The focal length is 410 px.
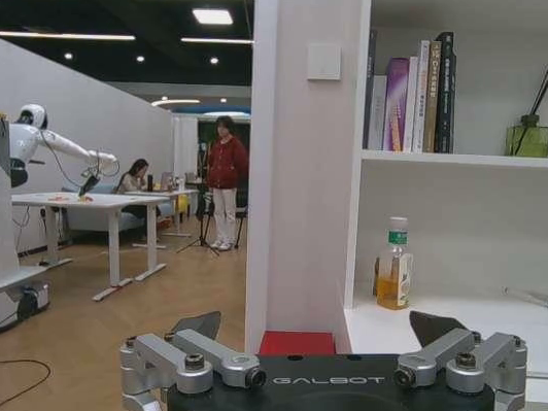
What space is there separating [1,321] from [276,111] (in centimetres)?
239.7

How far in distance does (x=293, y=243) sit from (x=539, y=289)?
68.8cm

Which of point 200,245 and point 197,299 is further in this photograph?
point 200,245

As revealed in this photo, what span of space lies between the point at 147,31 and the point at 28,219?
10.223 feet

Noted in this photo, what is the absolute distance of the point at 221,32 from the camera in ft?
18.702

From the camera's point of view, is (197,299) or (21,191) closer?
(197,299)

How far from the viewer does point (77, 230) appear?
5.311 m

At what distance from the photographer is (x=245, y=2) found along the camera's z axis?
20.346 feet

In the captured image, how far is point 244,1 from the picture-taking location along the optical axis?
6.219 meters

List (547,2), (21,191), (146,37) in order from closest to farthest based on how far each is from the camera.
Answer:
1. (547,2)
2. (21,191)
3. (146,37)

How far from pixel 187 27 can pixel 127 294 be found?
369.4 cm

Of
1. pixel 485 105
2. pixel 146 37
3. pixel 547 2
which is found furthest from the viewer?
pixel 146 37

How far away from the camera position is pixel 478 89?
1.034 metres

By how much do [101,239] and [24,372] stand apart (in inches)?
149.68

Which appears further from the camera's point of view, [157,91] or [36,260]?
[157,91]

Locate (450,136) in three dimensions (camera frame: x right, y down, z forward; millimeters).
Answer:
(388, -151, 878)

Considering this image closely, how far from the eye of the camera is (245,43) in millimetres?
5782

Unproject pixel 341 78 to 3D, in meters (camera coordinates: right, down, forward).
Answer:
(0.179, -0.333, 1.081)

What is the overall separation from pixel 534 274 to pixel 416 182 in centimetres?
41.2

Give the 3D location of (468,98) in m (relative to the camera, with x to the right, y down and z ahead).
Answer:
(0.504, -0.277, 1.038)

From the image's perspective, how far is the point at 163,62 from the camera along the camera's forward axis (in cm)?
668.4

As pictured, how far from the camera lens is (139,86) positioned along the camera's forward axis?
6365 millimetres

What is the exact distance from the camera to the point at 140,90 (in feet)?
20.649
